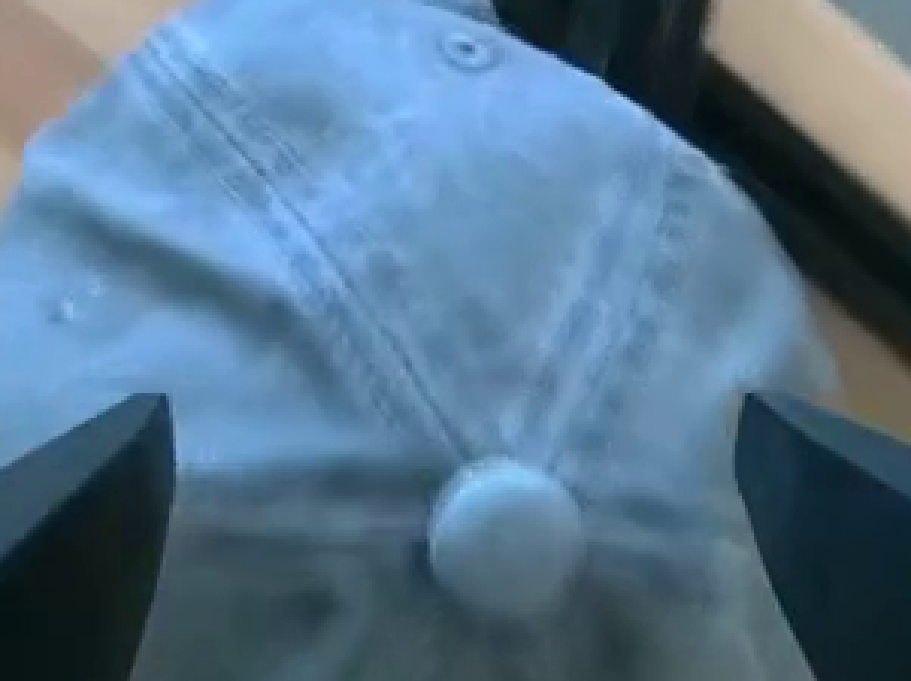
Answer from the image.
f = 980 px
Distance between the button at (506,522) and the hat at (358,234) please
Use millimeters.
about 40 mm
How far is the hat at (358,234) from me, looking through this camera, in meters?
about 0.124 m
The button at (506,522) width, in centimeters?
about 1.8 cm
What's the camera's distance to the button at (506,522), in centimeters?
about 10.8 cm
